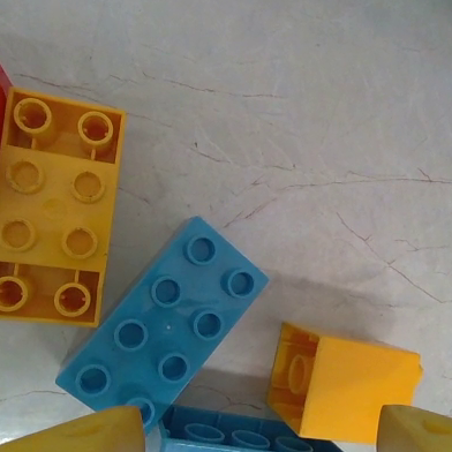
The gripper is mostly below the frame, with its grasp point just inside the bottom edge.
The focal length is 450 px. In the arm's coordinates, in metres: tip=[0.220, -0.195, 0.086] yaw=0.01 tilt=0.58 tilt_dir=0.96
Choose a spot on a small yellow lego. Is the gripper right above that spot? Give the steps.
Small yellow lego: pixel (349, 385)
Spot straight below the gripper: (202, 376)
Error right in the picture ≈ 0.044 m
Error up in the picture ≈ -0.004 m
Picture right, in the arm's axes = (cos(yaw), sin(yaw)) = (cos(0.01), sin(0.01)) = (1.000, 0.010)
Picture up, in the arm's axes = (-sin(yaw), cos(yaw)) = (-0.010, 1.000)
Move = error right × picture right + error up × picture up = 0.044 × (1.000, 0.010) + (-0.004) × (-0.010, 1.000) = (0.044, -0.004) m
New position = tip + move = (0.220, -0.195) + (0.044, -0.004) = (0.264, -0.199) m
Length of the move = √(0.044² + (-0.004)²) = 0.044 m
Lined up (within 0.02 m)? 0.044 ≥ 0.02, so no
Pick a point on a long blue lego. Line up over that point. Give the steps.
Long blue lego: pixel (165, 322)
Spot straight below the gripper: (202, 376)
Error right in the picture ≈ -0.012 m
Error up in the picture ≈ 0.017 m
Picture right, in the arm's axes = (cos(yaw), sin(yaw)) = (cos(0.01), sin(0.01)) = (1.000, 0.010)
Picture up, in the arm's axes = (-sin(yaw), cos(yaw)) = (-0.010, 1.000)
Move = error right × picture right + error up × picture up = -0.012 × (1.000, 0.010) + 0.017 × (-0.010, 1.000) = (-0.012, 0.017) m
New position = tip + move = (0.220, -0.195) + (-0.012, 0.017) = (0.208, -0.178) m
Length of the move = √((-0.012)² + 0.017²) = 0.021 m
Already lined up (within 0.02 m)? 0.021 ≥ 0.02, so no
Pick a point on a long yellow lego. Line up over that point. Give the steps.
Long yellow lego: pixel (50, 206)
Spot straight below the gripper: (202, 376)
Error right in the picture ≈ -0.042 m
Error up in the picture ≈ 0.050 m
Picture right, in the arm's axes = (cos(yaw), sin(yaw)) = (cos(0.01), sin(0.01)) = (1.000, 0.010)
Picture up, in the arm's axes = (-sin(yaw), cos(yaw)) = (-0.010, 1.000)
Move = error right × picture right + error up × picture up = -0.042 × (1.000, 0.010) + 0.050 × (-0.010, 1.000) = (-0.043, 0.050) m
New position = tip + move = (0.220, -0.195) + (-0.043, 0.050) = (0.177, -0.145) m
Length of the move = √((-0.043)² + 0.050²) = 0.066 m
Already lined up (within 0.02 m)? 0.066 ≥ 0.02, so no
